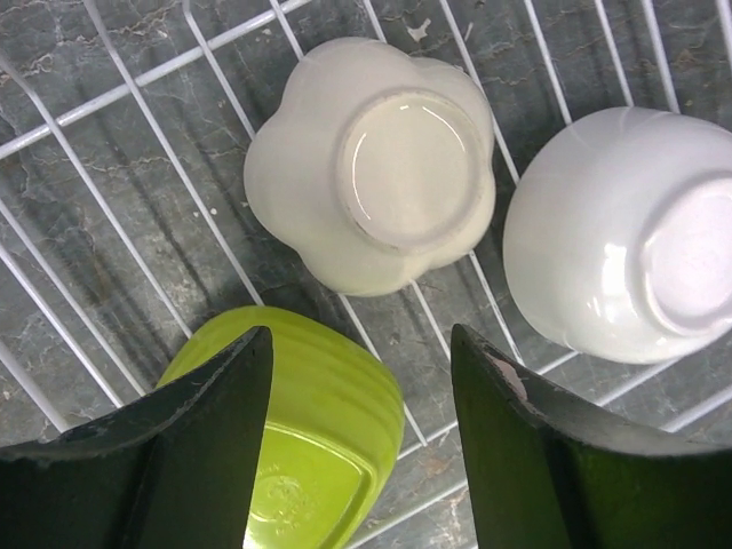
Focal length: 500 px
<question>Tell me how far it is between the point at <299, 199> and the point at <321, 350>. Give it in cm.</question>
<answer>5.9 centimetres.</answer>
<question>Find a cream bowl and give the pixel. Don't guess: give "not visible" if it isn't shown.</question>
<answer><376, 160></answer>
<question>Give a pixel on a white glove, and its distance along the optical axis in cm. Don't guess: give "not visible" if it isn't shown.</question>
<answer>not visible</answer>
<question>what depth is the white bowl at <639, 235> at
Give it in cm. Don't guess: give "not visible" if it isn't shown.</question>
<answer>17.0 centimetres.</answer>
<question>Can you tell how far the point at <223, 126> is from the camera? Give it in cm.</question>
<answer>20.7 centimetres.</answer>
